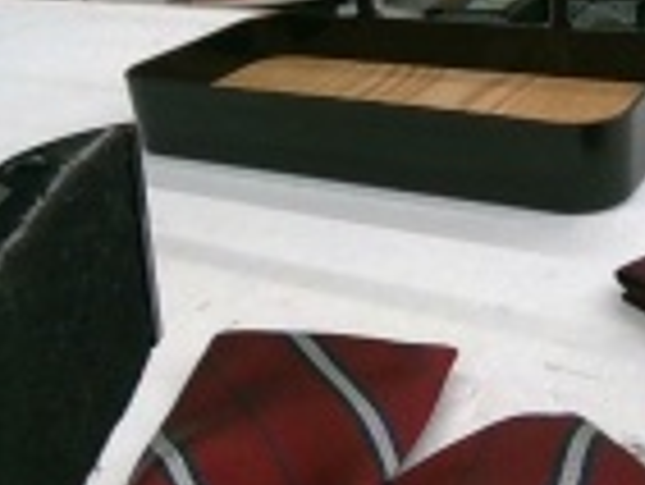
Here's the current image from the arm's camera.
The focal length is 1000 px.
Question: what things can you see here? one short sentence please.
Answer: there's a black tray with a wood-look base, dark red fabric with grey stripes, a dark object on the left and a bit of something dark red at the right edge.

Question: Range to point (203, 455) (centimeters)?
Answer: 20.7

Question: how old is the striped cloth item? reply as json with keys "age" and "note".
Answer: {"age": null, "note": "can't tell its age from a photo"}

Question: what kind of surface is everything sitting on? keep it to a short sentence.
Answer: it's all on a white surface with a few faint marks on it.

Question: So how far away from us is point (427, 66) in this picture (centimeters)?
Answer: 41.1

